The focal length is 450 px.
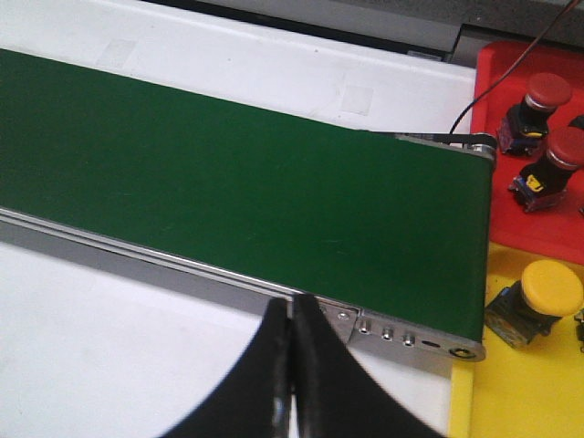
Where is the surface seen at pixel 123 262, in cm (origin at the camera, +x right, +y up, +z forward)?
(-13.9, -4.5, 37.9)

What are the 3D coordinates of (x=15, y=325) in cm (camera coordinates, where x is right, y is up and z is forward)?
(-21.2, -9.0, 35.1)

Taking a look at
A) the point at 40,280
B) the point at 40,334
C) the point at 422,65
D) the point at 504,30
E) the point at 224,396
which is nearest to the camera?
the point at 224,396

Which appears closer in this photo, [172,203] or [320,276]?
[320,276]

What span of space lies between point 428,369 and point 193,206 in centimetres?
21.0

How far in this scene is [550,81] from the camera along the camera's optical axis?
38.8 cm

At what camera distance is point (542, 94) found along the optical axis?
1.255 feet

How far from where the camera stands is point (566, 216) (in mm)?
405

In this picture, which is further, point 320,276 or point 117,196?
point 117,196

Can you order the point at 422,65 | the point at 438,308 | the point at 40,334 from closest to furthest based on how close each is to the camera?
1. the point at 438,308
2. the point at 40,334
3. the point at 422,65

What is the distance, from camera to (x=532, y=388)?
329 millimetres

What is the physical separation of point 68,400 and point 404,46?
0.481 m

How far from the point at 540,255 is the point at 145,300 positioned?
1.029 ft

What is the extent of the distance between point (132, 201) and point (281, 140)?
0.123 m

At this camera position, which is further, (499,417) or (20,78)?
(20,78)

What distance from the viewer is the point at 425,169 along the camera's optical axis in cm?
34.9

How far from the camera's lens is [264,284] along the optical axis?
299 mm

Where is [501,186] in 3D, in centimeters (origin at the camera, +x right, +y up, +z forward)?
(19.8, 2.0, 42.2)

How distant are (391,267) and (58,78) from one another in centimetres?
32.5

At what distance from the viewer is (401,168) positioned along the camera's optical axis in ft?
1.145

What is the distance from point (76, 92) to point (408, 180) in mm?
287

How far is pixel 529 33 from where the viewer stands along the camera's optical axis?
1.485 ft

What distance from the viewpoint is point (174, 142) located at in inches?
14.13
